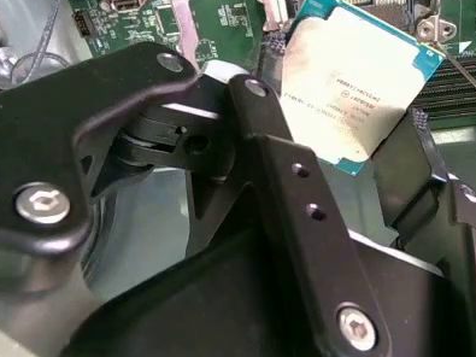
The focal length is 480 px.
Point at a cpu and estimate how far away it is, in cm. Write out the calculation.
Position in the image: (356, 85)
Edges: (285, 53), (401, 116)
Span in the image = sqrt((401 - 285)^2 + (116 - 53)^2) = 132 px
True span ≈ 4.3 cm
Depth = focal length * true span / span in the image = 480 * 4.3 / 132 = 15.6 cm
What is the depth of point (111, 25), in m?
0.248
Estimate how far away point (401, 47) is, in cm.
14.5
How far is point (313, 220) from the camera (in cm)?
7.9
